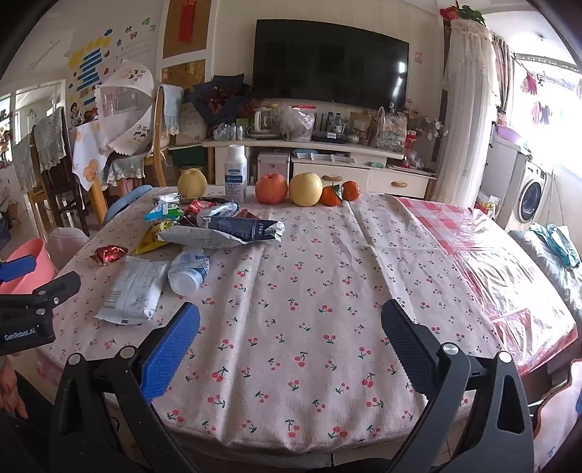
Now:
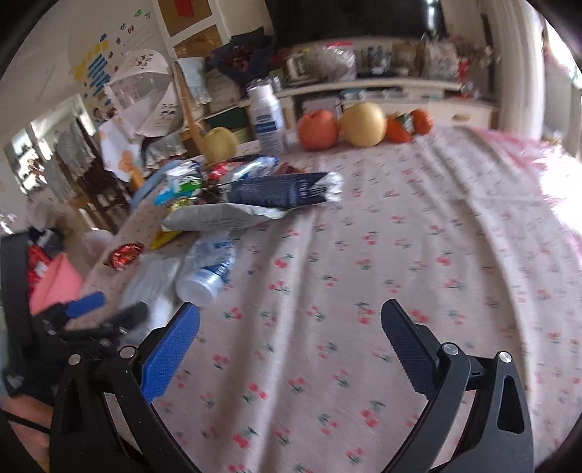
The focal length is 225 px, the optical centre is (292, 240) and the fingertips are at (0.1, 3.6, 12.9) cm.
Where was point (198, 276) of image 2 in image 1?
[188, 272]
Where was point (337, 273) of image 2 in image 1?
[277, 282]
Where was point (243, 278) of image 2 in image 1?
[214, 281]
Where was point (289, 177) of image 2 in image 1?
[253, 220]
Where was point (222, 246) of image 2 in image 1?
[200, 258]
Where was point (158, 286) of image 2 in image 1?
[151, 278]
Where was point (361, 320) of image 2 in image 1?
[291, 308]
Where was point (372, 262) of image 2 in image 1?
[299, 278]
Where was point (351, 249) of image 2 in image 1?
[286, 270]
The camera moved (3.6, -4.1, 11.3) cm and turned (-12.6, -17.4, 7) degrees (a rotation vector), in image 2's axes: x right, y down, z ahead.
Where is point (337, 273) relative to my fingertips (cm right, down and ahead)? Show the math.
Match in image 1: (277, 282)
Lens distortion: small
Without the rotation = (277, 282) rotated by (12.6, 17.4, -7) degrees = (348, 230)
Parallax in y = 230 - 273 = -43 px
Pixels from centre = 230 - 240 = -10 px
Depth = (focal length × move down - pixels from centre × move ahead) / parallax = (225 × (-4.1) - (-10) × 11.3) / (-43) = (-922.5 - (-113)) / (-43) = -809.5 / (-43) = 18.8 cm
Right of the camera = (x - centre x) × depth / focal length = (337 - 292) × 18.8 / 225 = 3.8 cm
Down from the camera = (y - centre y) × depth / focal length = (273 - 240) × 18.8 / 225 = 2.8 cm
From the fingertips = (right, down, depth) - fingertips = (3.8, 2.8, 18.8) - (0.1, 3.6, 12.9) = (3.7, -0.8, 5.9) cm
Between the fingers? no
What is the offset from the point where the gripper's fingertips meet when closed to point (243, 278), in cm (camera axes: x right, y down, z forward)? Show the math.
Match in image 1: (214, 281)
Lens distortion: too large to triangulate
Depth by eye ≈ 21.1 cm
Right of the camera = (x - centre x) × depth / focal length = (243 - 292) × 21.1 / 225 = -4.6 cm
Down from the camera = (y - centre y) × depth / focal length = (278 - 240) × 21.1 / 225 = 3.6 cm
From the fingertips = (right, down, depth) - fingertips = (-4.6, 3.6, 21.1) - (0.1, 3.6, 12.9) = (-4.7, 0.0, 8.2) cm
Between the fingers? no
